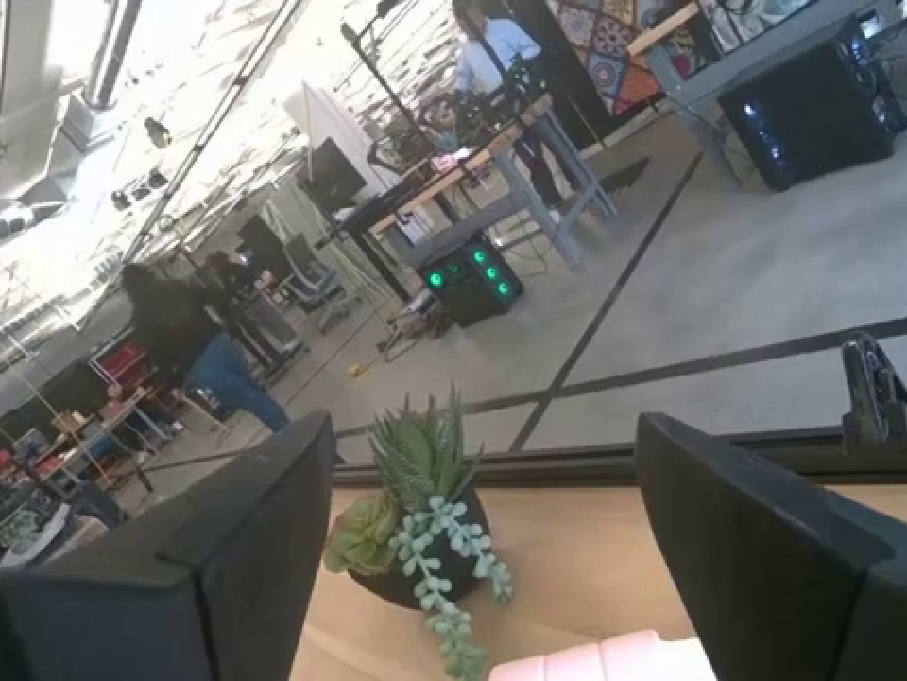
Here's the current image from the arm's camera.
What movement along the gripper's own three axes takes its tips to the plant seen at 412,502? Left 0.028 meters / down 0.175 meters / forward 0.226 meters.
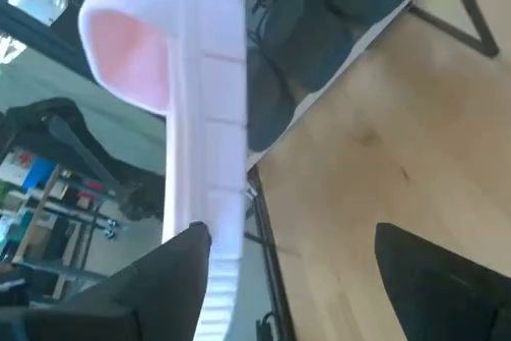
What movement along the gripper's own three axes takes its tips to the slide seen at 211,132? Left 0.032 meters / up 0.030 meters / forward 0.024 meters.
